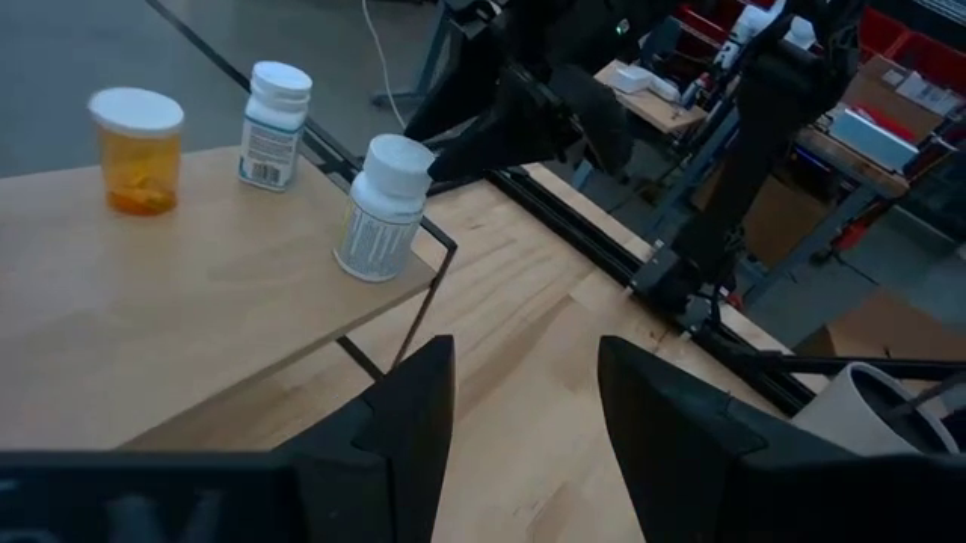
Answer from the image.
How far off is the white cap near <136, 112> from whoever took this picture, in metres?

0.28 metres.

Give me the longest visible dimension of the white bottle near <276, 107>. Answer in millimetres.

90 millimetres.

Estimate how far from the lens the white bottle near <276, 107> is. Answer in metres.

0.34 metres.

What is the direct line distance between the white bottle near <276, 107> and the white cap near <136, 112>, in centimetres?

8 centimetres.

